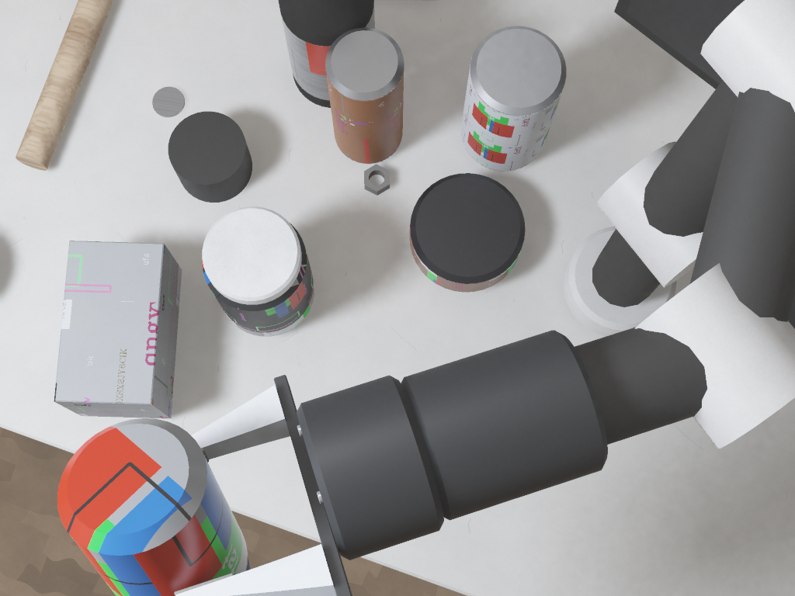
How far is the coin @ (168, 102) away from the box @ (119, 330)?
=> 21.0 cm
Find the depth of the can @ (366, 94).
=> 80.6 cm
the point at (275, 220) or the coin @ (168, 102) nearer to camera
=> The point at (275, 220)
